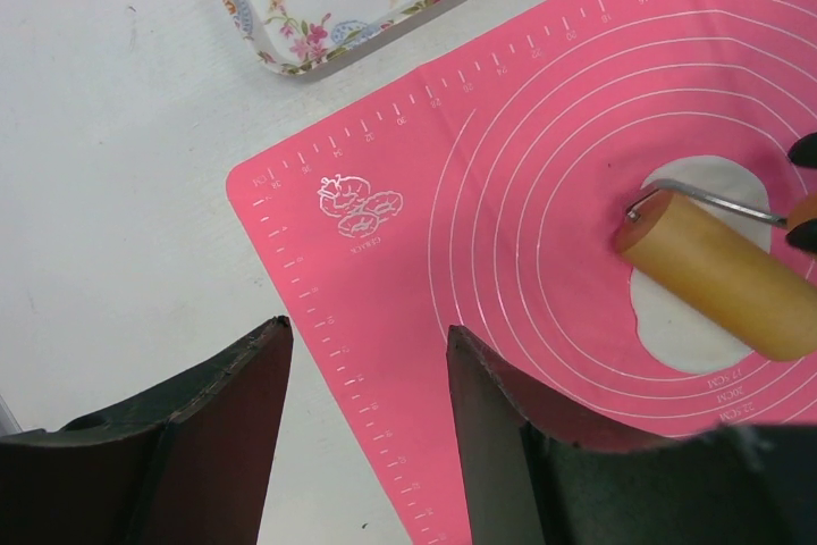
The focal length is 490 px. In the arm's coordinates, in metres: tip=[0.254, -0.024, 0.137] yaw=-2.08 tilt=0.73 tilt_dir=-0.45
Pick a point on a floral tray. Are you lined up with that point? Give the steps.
Floral tray: pixel (300, 33)
Where the gripper would land if it went straight down: (389, 271)
Gap right in the image ≈ -0.048 m
Gap up in the image ≈ 0.128 m
Image right, in the arm's axes = (cos(yaw), sin(yaw)) = (cos(-2.08), sin(-2.08)) = (-0.487, -0.873)
Image up, in the arm's axes = (-sin(yaw), cos(yaw)) = (0.873, -0.487)
Move = gap right × image right + gap up × image up = -0.048 × (-0.487, -0.873) + 0.128 × (0.873, -0.487) = (0.135, -0.020) m
Target = tip + move = (0.254, -0.024) + (0.135, -0.020) = (0.389, -0.044) m
Distance to move = √(0.135² + (-0.020)²) = 0.136 m
Lined up (within 0.02 m)? 0.136 ≥ 0.02, so no
